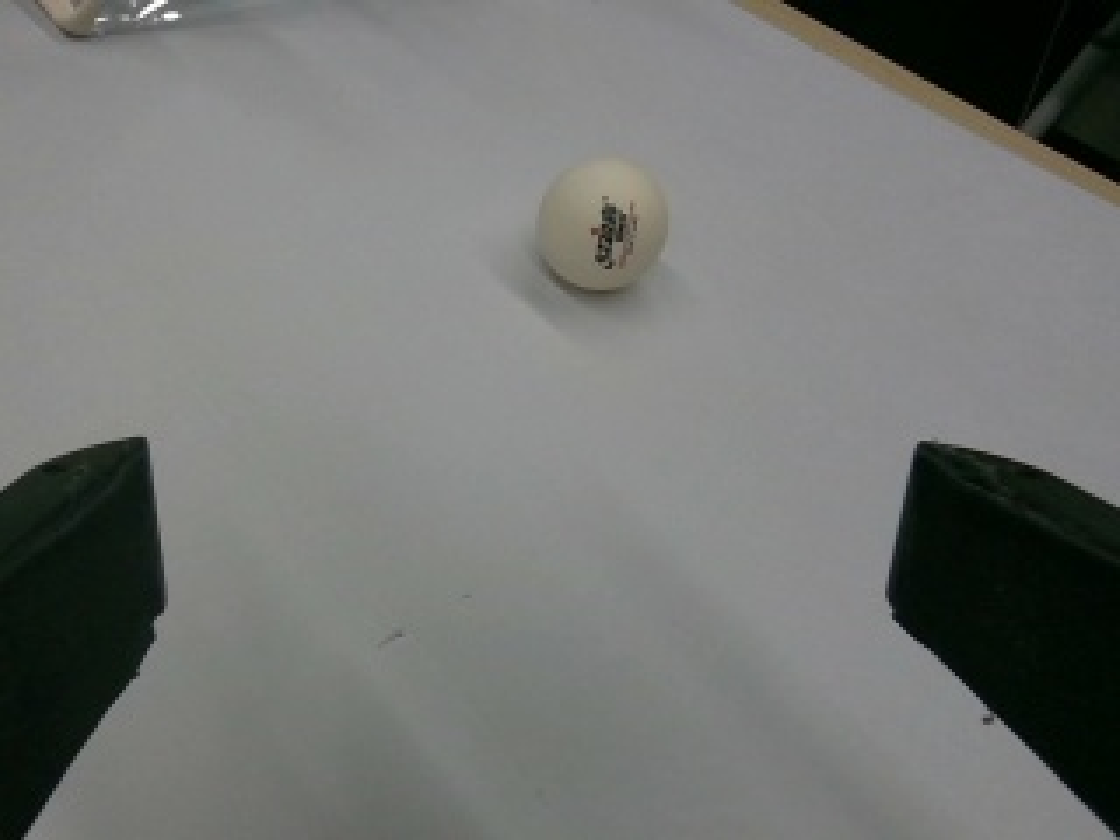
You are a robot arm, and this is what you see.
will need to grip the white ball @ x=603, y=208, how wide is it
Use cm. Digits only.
3.8
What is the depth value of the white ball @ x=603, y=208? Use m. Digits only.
0.216
